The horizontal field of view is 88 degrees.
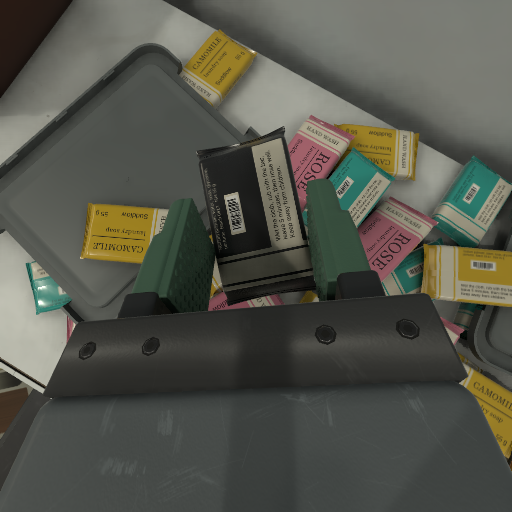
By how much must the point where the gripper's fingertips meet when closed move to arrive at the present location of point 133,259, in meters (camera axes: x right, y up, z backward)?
(-0.103, -0.020, -0.094)

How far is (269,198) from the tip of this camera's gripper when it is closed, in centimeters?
1.4

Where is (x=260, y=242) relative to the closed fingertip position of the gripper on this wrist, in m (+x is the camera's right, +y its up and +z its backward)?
(0.003, -0.010, -0.005)

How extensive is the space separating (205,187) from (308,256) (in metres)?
0.065

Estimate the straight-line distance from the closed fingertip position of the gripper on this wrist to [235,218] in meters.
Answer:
0.013

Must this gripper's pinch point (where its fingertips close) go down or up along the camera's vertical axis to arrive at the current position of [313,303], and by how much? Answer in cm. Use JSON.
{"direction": "down", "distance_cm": 2.9}

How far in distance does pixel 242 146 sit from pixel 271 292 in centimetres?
7.9

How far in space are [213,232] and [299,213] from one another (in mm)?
46

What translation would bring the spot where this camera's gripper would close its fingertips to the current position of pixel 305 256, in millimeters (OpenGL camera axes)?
(25, -18, -1)

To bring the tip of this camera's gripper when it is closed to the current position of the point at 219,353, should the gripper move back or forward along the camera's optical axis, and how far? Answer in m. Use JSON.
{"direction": "back", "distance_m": 0.067}

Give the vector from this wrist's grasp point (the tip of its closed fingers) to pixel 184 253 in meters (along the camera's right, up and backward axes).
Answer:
(-0.028, -0.016, 0.026)

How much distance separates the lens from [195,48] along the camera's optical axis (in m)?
0.288

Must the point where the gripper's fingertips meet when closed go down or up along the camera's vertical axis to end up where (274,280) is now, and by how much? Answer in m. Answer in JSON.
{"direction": "down", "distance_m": 0.030}

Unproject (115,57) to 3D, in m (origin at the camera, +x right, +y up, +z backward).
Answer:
(-0.151, 0.213, -0.285)

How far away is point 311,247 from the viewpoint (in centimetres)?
12.2

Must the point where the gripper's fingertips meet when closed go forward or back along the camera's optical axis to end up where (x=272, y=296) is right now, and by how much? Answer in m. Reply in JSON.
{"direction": "forward", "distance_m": 0.090}

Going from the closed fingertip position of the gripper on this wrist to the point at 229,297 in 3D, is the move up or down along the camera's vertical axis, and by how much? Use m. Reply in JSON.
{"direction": "down", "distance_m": 0.040}

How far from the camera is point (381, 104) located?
29.3 cm

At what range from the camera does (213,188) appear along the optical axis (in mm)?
140

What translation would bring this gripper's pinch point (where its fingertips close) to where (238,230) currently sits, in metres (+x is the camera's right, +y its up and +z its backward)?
(-0.009, -0.004, -0.007)
